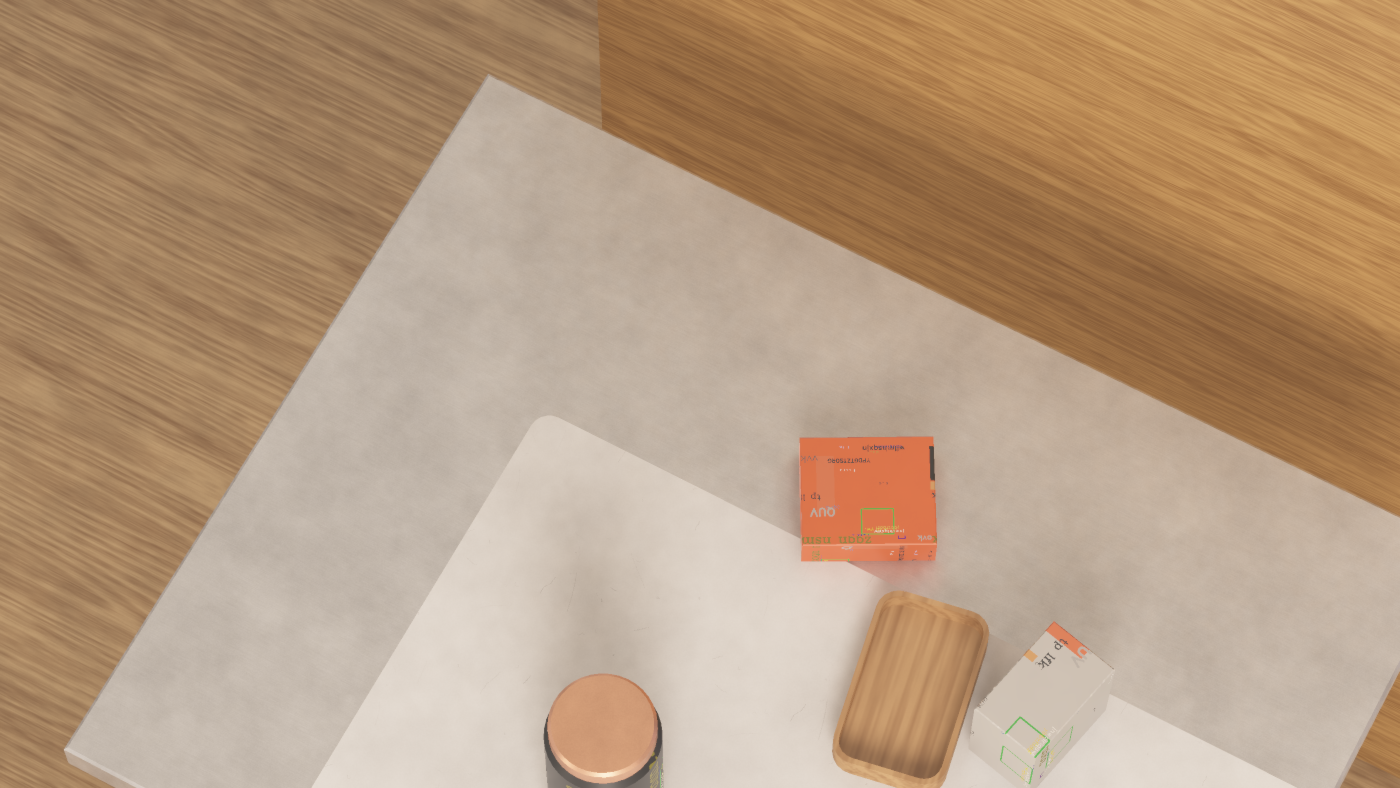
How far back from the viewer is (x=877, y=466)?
10.060 ft

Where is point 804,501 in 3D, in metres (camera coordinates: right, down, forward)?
(0.066, 0.068, 3.056)

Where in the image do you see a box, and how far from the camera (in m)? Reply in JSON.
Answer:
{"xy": [867, 499], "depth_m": 3.057}

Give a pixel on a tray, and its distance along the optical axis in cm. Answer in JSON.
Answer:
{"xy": [910, 691], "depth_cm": 303.2}

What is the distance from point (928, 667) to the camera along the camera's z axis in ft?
9.968

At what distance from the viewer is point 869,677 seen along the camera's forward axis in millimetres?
3035

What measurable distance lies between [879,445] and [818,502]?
2.18 inches

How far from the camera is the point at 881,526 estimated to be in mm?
3050

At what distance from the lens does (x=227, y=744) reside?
9.910 feet

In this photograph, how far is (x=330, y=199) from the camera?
13.518 feet

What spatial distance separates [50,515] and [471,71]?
1.759 ft

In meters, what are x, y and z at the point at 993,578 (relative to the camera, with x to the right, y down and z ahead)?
(0.186, 0.117, 3.066)

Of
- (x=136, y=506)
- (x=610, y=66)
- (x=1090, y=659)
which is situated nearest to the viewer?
(x=1090, y=659)

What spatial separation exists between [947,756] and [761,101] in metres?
0.625

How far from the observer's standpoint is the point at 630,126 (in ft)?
11.755

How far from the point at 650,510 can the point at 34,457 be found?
107.5cm

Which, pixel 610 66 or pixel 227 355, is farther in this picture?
pixel 227 355

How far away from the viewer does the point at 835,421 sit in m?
3.110
